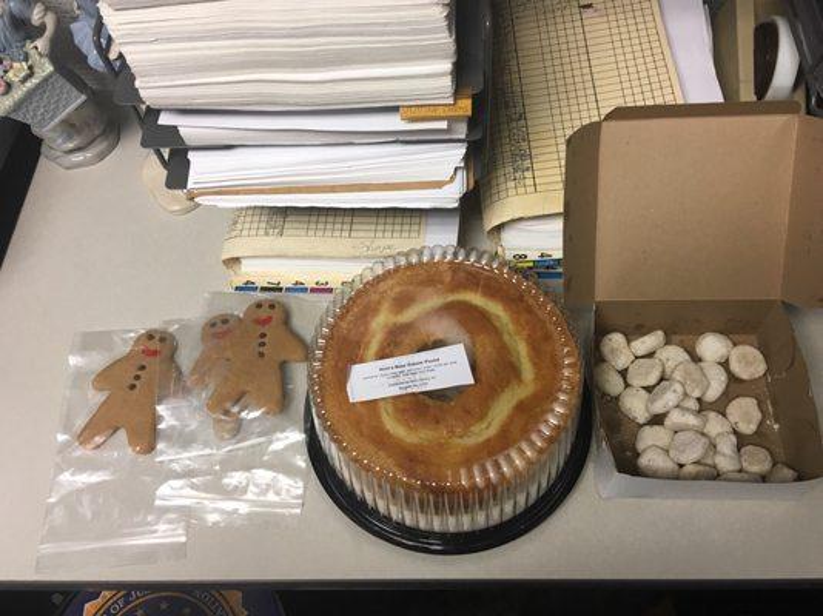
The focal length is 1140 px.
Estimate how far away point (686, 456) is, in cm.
95.8
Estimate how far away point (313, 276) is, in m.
1.10
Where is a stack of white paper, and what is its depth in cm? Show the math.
Location: (305, 127)
Opposite edges: (157, 120), (466, 130)
Apparent span = √((466 - 157)² + (130 - 120)²) = 309 px
Real span ≈ 26.7 cm
Depth = focal length × real span / apparent span = 1140 × 26.7 / 309 = 98.5 cm
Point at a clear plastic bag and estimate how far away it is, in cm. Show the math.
Location: (108, 459)
Opposite edges: (102, 564), (117, 333)
Apparent span = √((117 - 102)² + (564 - 333)²) = 231 px
Real span ≈ 20.6 cm
Depth = focal length × real span / apparent span = 1140 × 20.6 / 231 = 101.7 cm
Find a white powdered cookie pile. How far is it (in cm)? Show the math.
Location: (681, 404)
Opposite edges: (604, 336), (786, 482)
Apparent span = √((786 - 604)² + (482 - 336)²) = 233 px
Real span ≈ 20.4 cm
Depth = focal length × real span / apparent span = 1140 × 20.4 / 233 = 99.8 cm
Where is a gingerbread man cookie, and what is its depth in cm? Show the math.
Location: (133, 393)
Opposite edges: (94, 448), (167, 331)
Apparent span = √((167 - 94)² + (448 - 331)²) = 138 px
Real span ≈ 12.6 cm
Depth = focal length × real span / apparent span = 1140 × 12.6 / 138 = 104.1 cm
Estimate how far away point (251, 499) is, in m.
0.99
